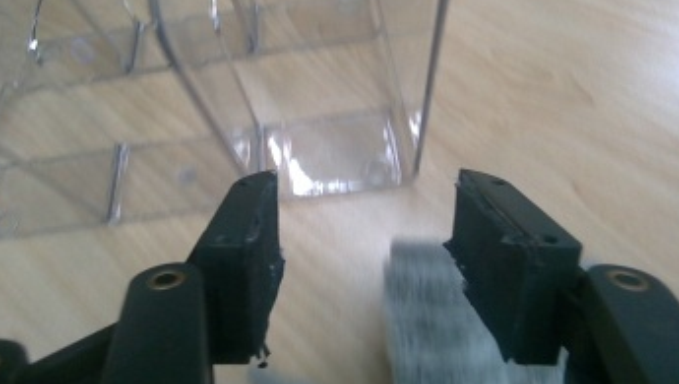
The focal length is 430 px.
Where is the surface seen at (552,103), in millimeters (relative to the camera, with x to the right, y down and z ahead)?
(115, -48, 231)

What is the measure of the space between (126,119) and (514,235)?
240 millimetres

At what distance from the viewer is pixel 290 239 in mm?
210

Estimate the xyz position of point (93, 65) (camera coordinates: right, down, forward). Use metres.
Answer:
(-0.160, -0.082, 0.270)

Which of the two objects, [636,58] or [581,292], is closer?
[581,292]

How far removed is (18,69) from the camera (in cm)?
27.5

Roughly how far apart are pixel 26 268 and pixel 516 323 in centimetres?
23.7

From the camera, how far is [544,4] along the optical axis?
0.856 ft

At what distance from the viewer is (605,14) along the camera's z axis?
254 millimetres

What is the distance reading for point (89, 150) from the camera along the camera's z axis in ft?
0.795

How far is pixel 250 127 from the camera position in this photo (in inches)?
9.44

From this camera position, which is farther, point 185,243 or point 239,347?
point 185,243

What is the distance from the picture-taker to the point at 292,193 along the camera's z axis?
220 mm

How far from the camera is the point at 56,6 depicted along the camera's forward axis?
0.298 metres

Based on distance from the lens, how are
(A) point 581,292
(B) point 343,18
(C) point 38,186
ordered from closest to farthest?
(A) point 581,292 → (C) point 38,186 → (B) point 343,18

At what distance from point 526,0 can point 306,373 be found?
249 mm

